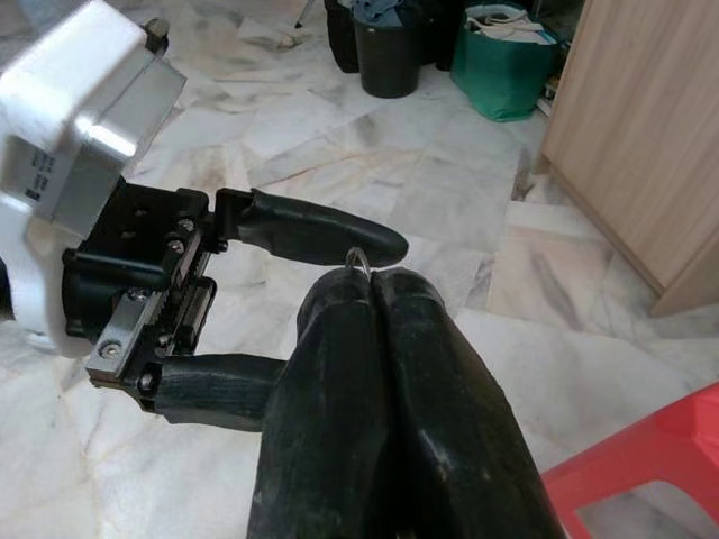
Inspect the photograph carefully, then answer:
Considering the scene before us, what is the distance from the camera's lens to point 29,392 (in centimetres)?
100.0

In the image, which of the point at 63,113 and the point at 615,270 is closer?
the point at 63,113

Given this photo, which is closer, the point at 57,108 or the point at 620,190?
the point at 57,108

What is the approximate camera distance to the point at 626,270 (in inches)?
44.99

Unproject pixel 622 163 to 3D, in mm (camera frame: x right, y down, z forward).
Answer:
(602, -236, 1027)

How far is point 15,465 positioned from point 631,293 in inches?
55.52

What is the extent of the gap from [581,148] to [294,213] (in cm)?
117.5

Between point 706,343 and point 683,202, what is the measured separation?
0.339m

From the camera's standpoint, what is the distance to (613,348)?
1004 millimetres

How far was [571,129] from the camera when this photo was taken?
117.4cm

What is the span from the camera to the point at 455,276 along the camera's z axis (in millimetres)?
1148

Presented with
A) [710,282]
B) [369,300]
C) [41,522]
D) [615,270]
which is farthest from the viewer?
[615,270]

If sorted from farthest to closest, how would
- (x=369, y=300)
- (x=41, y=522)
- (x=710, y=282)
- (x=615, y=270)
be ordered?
(x=615, y=270), (x=710, y=282), (x=41, y=522), (x=369, y=300)

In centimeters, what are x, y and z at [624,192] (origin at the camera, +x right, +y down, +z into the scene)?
(61.6, -17.3, 104.7)

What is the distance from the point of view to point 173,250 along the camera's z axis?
0.142 meters

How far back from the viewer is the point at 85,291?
13.1 centimetres

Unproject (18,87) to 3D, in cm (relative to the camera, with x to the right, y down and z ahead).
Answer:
(-6.6, -3.5, 8.6)

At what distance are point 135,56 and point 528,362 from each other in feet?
3.336

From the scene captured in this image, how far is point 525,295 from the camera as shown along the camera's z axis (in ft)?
3.616

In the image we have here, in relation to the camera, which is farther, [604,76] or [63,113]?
[604,76]

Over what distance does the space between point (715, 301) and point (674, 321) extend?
0.115 metres

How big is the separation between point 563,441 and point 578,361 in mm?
191

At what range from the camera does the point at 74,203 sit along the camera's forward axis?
9.7cm
